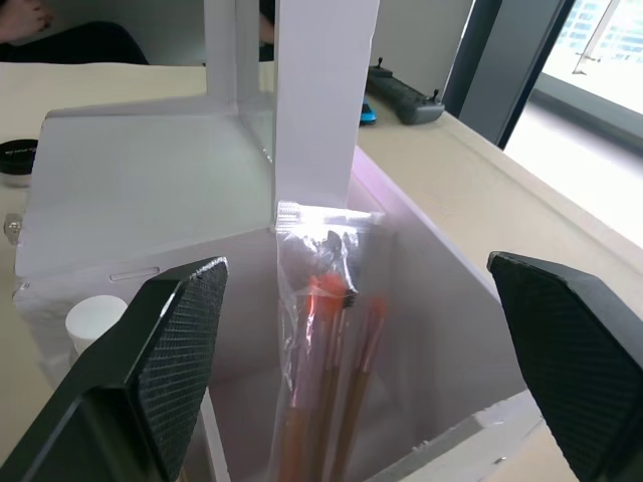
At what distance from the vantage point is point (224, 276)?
102mm

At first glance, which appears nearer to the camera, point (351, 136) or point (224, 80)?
point (351, 136)

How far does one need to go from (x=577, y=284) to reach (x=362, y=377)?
17.3 centimetres

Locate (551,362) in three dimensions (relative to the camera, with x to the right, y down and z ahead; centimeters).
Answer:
(4.5, 2.4, 7.5)

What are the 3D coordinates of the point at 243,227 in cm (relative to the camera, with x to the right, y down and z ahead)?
(-3.7, -0.4, 19.0)

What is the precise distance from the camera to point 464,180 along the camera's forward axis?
528 mm

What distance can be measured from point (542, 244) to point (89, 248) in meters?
0.438

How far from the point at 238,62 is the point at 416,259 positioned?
189mm

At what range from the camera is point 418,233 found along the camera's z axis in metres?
0.207

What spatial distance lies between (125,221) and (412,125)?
558mm

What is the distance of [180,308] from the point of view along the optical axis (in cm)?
7.2

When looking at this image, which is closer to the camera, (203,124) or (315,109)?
(315,109)

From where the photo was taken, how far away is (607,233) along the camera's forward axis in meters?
0.468

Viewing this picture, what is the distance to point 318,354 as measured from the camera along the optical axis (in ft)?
0.631

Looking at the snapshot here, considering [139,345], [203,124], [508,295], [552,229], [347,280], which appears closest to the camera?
[139,345]

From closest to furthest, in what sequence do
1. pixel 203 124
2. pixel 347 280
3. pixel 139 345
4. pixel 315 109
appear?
pixel 139 345
pixel 315 109
pixel 347 280
pixel 203 124

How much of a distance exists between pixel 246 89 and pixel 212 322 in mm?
241

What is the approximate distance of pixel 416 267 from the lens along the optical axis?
0.212 metres

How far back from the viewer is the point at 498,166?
0.578 metres

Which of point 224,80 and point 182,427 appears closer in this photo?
point 182,427

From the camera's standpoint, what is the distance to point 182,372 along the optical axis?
0.236ft

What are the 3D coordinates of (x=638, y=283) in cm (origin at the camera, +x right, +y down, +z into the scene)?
(33.4, 5.0, 40.6)
